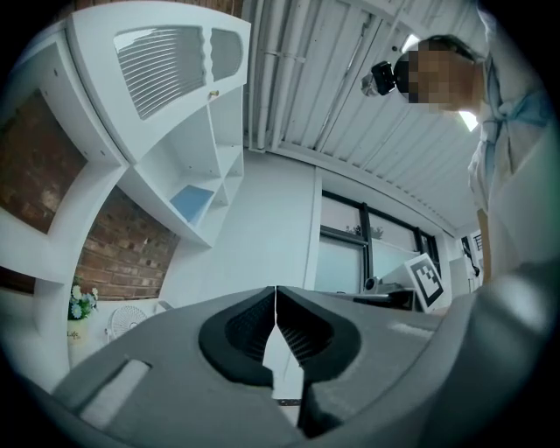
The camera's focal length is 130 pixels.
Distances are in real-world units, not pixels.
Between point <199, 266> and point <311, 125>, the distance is 1.91m.
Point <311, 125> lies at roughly 1.45m from the camera.
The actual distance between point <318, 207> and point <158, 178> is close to 1.42m.
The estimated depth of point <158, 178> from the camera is 0.47m.
